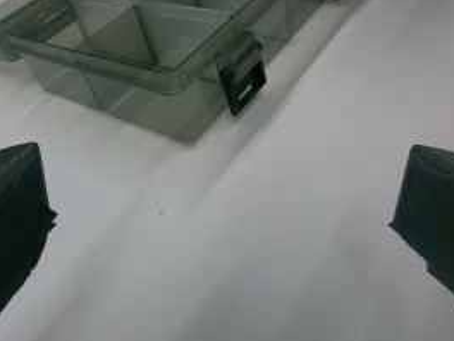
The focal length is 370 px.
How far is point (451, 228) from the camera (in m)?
0.07
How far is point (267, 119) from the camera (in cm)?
17.9
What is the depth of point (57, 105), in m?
0.23
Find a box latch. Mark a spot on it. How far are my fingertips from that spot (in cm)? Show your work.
Where the fingertips would meet: pixel (229, 195), depth ≈ 11.2 cm
Box latch: pixel (239, 66), depth ≈ 16.5 cm
Ahead = object depth - fingertip depth = 16.5 - 11.2 = 5.3 cm
Right of the fingertips ≈ 1.0 cm
Down from the fingertips ≈ -5.4 cm
Distance = sqrt(ahead^2 + right^2 + down^2) = sqrt(5.3^2 + 1.0^2 + (-5.4)^2) = 7.6 cm
